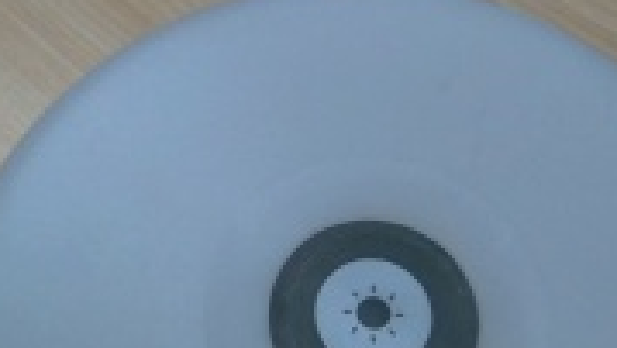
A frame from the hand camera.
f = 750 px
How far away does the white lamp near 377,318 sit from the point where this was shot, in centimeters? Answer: Its depth is about 6.2 cm.
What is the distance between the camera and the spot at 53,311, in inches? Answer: Approximately 2.5 in.
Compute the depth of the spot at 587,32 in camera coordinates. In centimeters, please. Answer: I'd say 24.0 cm.
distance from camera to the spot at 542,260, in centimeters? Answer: About 6.4 cm.
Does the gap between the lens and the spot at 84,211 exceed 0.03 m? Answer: yes
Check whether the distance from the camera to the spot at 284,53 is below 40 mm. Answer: no
